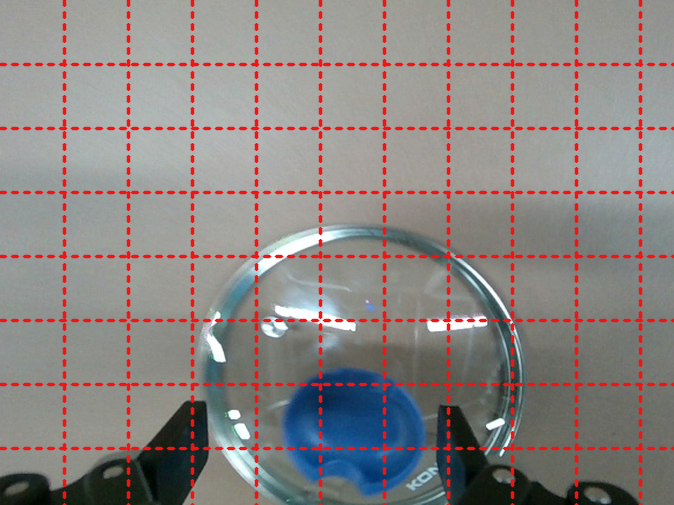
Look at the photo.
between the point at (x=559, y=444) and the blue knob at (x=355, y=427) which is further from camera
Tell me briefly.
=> It would be the point at (x=559, y=444).
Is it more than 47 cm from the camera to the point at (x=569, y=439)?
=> No
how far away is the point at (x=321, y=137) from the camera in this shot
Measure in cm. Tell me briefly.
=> 22.6 cm or so.
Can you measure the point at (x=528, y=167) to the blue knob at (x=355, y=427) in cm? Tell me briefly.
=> Around 14.8 cm, point to point.
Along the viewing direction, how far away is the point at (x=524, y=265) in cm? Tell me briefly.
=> 22.6 cm from the camera.
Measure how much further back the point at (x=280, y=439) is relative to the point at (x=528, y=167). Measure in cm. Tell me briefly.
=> About 3.6 cm further away.
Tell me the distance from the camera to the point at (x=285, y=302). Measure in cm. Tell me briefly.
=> Roughly 24.1 cm from the viewpoint.
